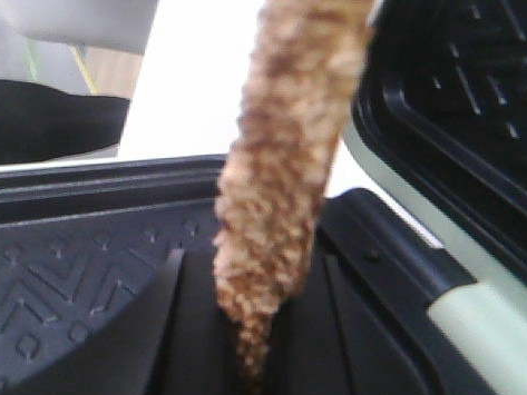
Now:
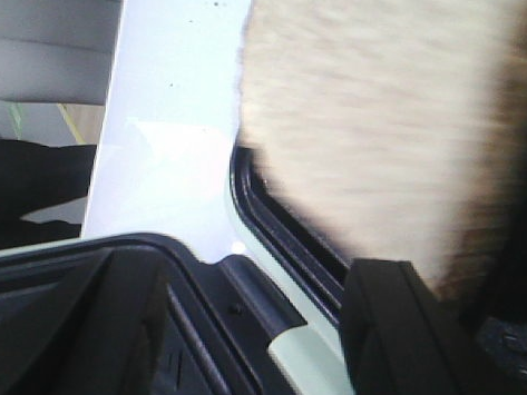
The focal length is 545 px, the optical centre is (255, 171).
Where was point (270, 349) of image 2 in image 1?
[433, 313]
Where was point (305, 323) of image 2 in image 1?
[475, 281]
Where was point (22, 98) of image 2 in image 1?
[48, 36]
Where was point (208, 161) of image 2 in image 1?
hidden
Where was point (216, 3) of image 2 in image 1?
out of view
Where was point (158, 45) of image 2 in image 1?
out of view
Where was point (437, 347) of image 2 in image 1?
on the gripper
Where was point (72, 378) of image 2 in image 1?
on the gripper
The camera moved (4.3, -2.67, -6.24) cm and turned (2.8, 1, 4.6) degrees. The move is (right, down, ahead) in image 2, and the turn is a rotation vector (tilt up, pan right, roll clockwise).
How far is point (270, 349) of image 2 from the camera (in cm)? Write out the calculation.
Same point in image 1: (433, 313)
Lens distortion: small
Corrected for the turn = (433, 313) rotated by (-2.8, -1, -4.6) degrees = (437, 326)
Parallax in x = 437 - 270 = 167 px
Pixels from centre = 437 - 255 = 182 px
Depth = (focal length * move right - pixels from centre * move ahead) / parallax = (545 * 4.3 - 182 * (-6.24)) / 167 = (2343.5 - (-1135.68)) / 167 = 3479.18 / 167 = 20.8 cm
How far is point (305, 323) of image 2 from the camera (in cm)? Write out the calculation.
Same point in image 1: (475, 281)
Lens distortion: small
Corrected for the turn = (475, 281) rotated by (-2.8, -1, -4.6) degrees = (475, 290)
Parallax in x = 475 - 305 = 170 px
Pixels from centre = 475 - 255 = 220 px
Depth = (focal length * move right - pixels from centre * move ahead) / parallax = (545 * 4.3 - 220 * (-6.24)) / 170 = (2343.5 - (-1372.8)) / 170 = 3716.3 / 170 = 21.9 cm
